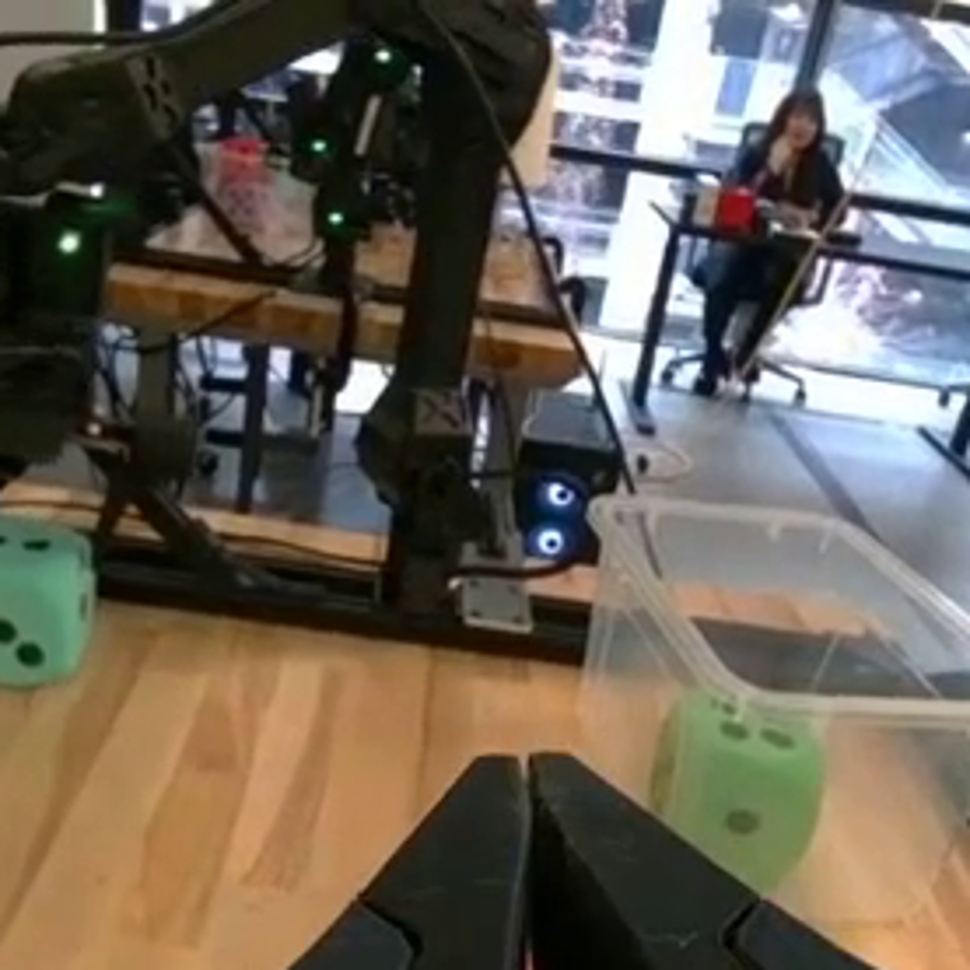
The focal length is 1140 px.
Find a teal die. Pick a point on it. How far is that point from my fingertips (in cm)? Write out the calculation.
Where the fingertips would meet: at (550, 810), depth ≈ 10.9 cm
Teal die: at (12, 593), depth ≈ 67.6 cm
Forward = object depth − fingertip depth = 67.6 − 10.9 = 56.7 cm
Right of the fingertips ≈ -26.5 cm
Down from the fingertips ≈ -3.2 cm
Straight-line distance = √(forward² + right² + down²) = √(56.7² + (-26.5)² + (-3.2)²) = 62.7 cm
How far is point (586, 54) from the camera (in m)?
4.440
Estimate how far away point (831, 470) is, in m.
4.148
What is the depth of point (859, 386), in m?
4.681
